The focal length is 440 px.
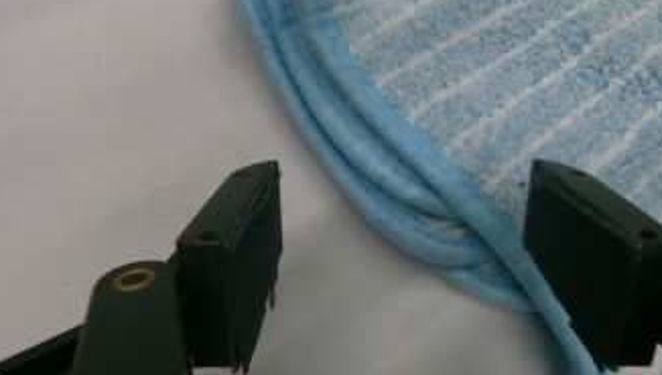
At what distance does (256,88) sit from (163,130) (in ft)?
0.106

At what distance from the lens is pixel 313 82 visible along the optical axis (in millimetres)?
133

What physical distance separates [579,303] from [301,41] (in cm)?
10.4

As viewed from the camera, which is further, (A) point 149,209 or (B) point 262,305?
(A) point 149,209

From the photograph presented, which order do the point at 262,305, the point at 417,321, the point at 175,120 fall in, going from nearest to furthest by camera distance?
the point at 262,305
the point at 417,321
the point at 175,120

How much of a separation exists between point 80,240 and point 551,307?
12.3cm

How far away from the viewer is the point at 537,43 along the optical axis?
0.149 m

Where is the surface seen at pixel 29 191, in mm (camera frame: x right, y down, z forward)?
(-86, 1, 131)

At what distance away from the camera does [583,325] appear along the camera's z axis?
76mm

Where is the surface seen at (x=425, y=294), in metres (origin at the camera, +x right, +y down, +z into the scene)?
(0.027, 0.030, 0.124)

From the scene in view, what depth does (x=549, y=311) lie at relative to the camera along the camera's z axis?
0.102m

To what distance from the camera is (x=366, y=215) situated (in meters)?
0.128

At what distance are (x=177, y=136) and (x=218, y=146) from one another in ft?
0.043

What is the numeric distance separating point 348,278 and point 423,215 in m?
0.028

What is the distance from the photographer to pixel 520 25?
15.1 centimetres

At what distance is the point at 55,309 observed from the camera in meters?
0.119

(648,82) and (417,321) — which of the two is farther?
(648,82)

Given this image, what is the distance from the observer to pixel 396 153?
12.5cm

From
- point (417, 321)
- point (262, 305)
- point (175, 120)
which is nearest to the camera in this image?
point (262, 305)

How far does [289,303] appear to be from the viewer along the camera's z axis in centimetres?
12.2

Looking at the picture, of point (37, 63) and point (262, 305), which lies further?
point (37, 63)

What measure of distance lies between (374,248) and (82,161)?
90mm

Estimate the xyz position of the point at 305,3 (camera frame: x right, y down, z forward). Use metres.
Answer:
(-0.007, -0.055, 0.129)
